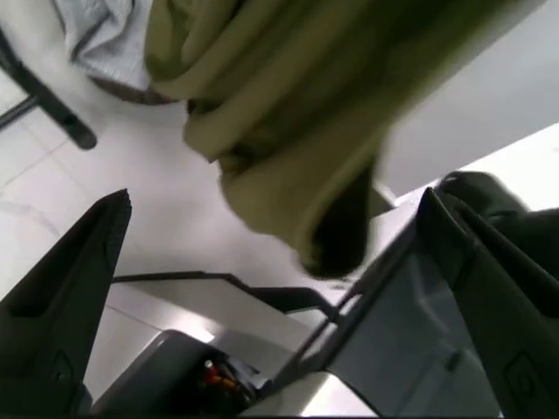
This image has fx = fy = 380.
nearer of the spot at (105, 128) and the spot at (419, 132): spot at (419, 132)
nearer of the spot at (80, 106) and the spot at (288, 334): spot at (288, 334)
camera-to-spot at (59, 212) distance (cm): 67
estimated 3D distance, the spot at (80, 106) to the spot at (288, 334) (cm): 60
the spot at (35, 27) camera depth (cm): 74
the spot at (39, 115) range from camera (cm): 70
